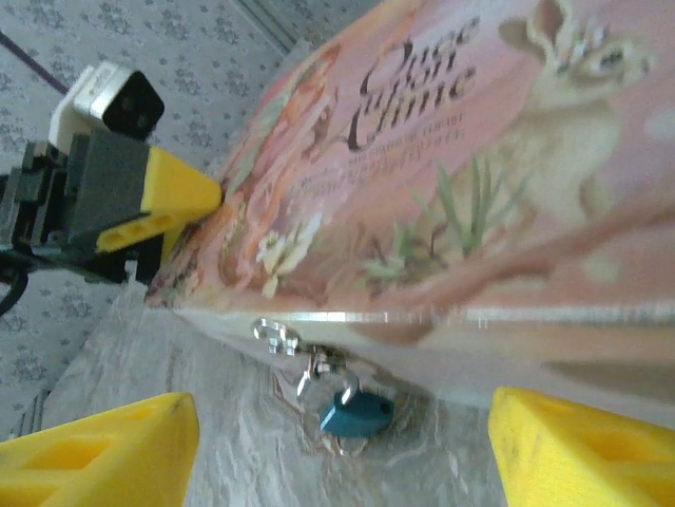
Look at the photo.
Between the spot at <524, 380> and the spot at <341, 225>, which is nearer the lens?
spot at <524, 380>
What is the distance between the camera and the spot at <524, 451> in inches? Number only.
3.1
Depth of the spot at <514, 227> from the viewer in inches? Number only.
3.1
